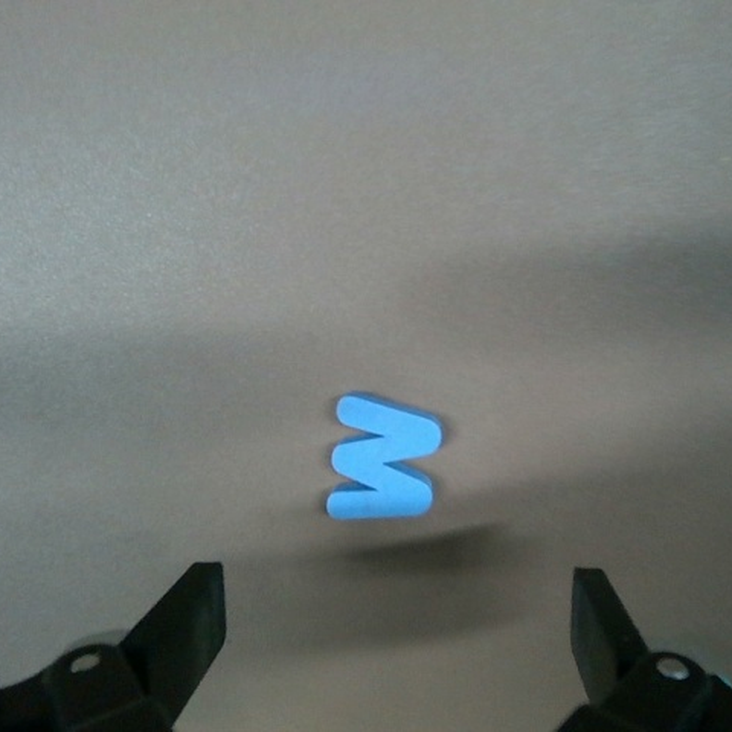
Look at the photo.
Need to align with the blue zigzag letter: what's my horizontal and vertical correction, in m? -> 0.004 m left, then 0.025 m up.
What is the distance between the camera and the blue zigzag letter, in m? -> 0.180 m.
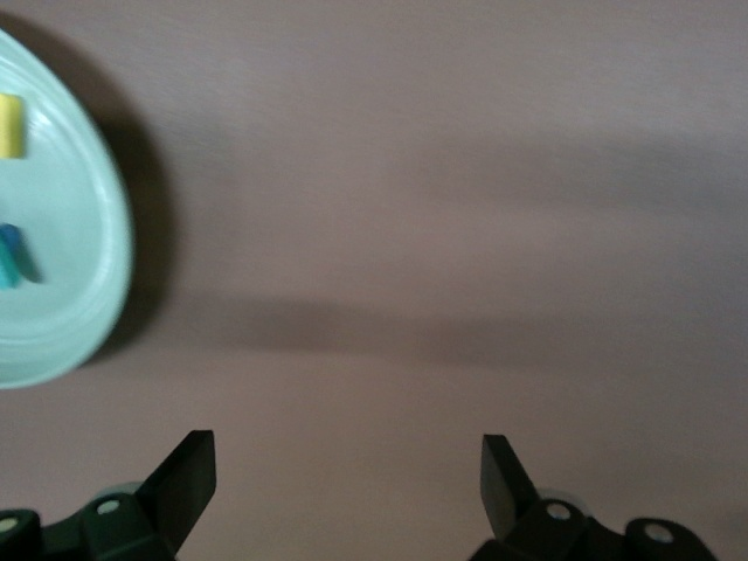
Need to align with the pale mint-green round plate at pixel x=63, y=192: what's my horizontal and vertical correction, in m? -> 0.157 m left, then 0.105 m up.
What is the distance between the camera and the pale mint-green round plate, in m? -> 0.238 m.
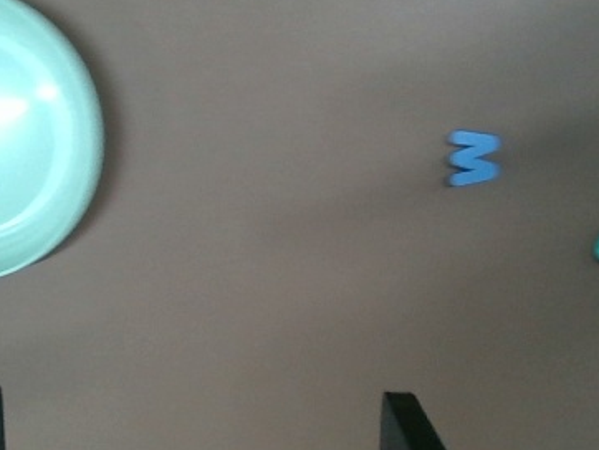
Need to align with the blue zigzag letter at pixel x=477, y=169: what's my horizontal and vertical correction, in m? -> 0.181 m right, then 0.045 m up.
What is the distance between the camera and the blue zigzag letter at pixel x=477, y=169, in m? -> 0.450 m.
